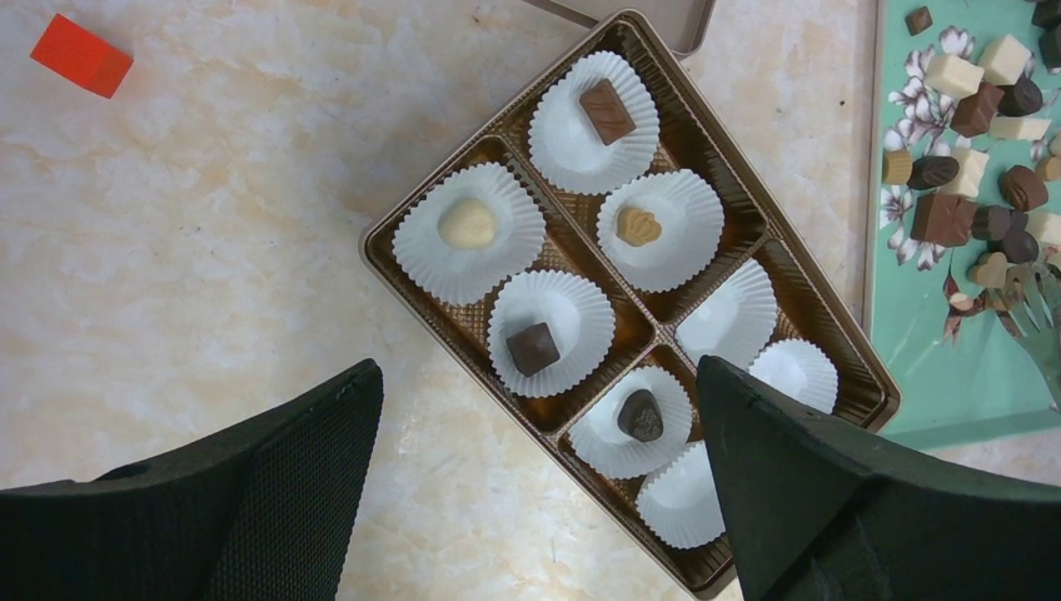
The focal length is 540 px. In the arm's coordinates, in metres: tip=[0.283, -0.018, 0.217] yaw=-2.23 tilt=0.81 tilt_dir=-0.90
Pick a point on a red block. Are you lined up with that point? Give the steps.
Red block: pixel (71, 50)
Spot straight below the gripper: (465, 306)
Offset right in the picture: about -0.190 m
Offset up in the picture: about 0.128 m
Picture right, in the arm's axes = (cos(yaw), sin(yaw)) = (cos(-2.23), sin(-2.23)) = (-0.612, -0.790)
Picture up, in the arm's axes = (-sin(yaw), cos(yaw)) = (0.790, -0.612)
Move = offset right * picture right + offset up * picture up = -0.190 * (-0.612, -0.790) + 0.128 * (0.790, -0.612) = (0.217, 0.072) m
New position = tip + move = (0.283, -0.018) + (0.217, 0.072) = (0.500, 0.054) m
Length of the move = sqrt(0.217^2 + 0.072^2) = 0.229 m
Lined up (within 0.02 m)? 0.229 >= 0.02, so no
